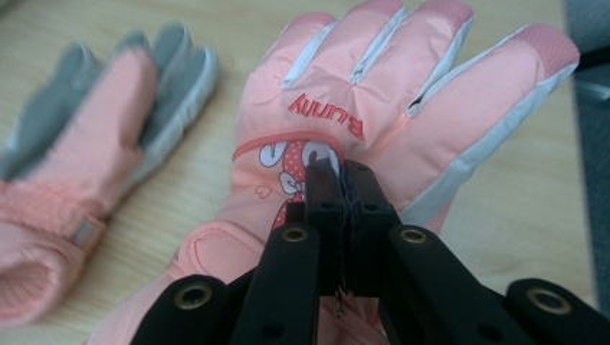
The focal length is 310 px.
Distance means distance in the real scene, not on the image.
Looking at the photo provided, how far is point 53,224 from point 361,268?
16.1cm

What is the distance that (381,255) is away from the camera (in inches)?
3.08

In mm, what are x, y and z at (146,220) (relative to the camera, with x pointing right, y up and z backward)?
(-100, -31, -198)

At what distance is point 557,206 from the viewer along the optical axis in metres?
0.207

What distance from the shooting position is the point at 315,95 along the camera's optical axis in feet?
0.426

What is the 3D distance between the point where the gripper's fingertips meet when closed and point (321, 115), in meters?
0.033

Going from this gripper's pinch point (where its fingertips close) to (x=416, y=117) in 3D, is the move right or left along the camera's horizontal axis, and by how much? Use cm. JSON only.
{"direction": "right", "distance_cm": 3.2}

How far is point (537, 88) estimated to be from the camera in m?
0.103

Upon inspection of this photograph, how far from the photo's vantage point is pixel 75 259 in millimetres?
159

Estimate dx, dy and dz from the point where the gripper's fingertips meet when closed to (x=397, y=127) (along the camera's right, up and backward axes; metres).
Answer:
(0.027, 0.024, -0.006)

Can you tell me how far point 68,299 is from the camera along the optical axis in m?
0.175

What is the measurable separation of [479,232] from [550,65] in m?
0.123

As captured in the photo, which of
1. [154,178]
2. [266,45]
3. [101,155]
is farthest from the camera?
[266,45]

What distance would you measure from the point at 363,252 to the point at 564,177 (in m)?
0.218

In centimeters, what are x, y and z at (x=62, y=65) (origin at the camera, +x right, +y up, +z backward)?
(-17.7, 7.8, -22.8)

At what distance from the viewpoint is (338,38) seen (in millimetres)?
145

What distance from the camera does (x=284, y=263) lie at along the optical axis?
6.2cm

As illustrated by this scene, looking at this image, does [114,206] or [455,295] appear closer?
[455,295]

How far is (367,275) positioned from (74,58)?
265 millimetres

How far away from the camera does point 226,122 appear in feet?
0.769

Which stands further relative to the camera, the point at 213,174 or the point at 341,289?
the point at 213,174

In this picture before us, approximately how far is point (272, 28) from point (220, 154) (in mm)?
141

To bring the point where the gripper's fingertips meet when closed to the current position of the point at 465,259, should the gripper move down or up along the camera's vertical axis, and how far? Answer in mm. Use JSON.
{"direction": "down", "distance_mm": 47}

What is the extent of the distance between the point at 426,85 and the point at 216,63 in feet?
0.528

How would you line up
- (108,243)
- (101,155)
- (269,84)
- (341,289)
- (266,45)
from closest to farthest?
(341,289) < (269,84) < (101,155) < (108,243) < (266,45)

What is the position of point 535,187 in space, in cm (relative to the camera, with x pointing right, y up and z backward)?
(15.9, -1.1, -21.3)
